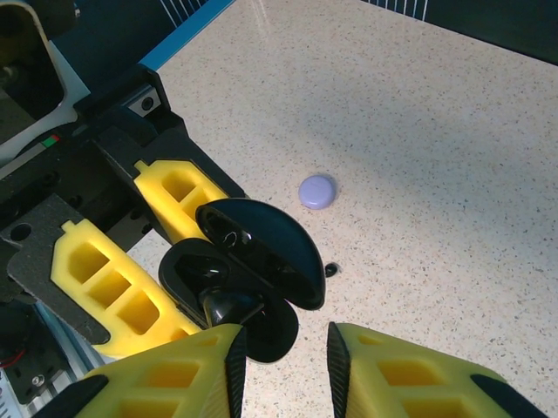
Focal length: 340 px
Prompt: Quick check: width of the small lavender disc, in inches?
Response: 2.0 inches

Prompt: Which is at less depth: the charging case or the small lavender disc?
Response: The charging case

